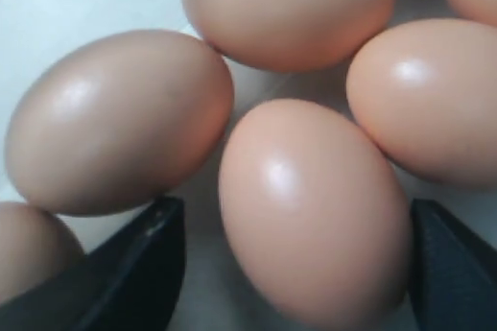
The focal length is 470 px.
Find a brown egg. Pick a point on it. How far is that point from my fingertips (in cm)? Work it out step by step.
Where the fingertips would meet: pixel (298, 231), depth ≈ 12.0 cm
Brown egg: pixel (316, 206), depth ≈ 10.3 cm
Forward = object depth - fingertip depth = 10.3 - 12.0 = -1.7 cm
Right of the fingertips ≈ 0.4 cm
Down from the fingertips ≈ -1.0 cm
Total distance = sqrt(forward^2 + right^2 + down^2) = sqrt((-1.7)^2 + 0.4^2 + (-1.0)^2) = 2.0 cm
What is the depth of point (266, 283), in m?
0.105
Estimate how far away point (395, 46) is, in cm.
11.6
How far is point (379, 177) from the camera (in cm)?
10.8
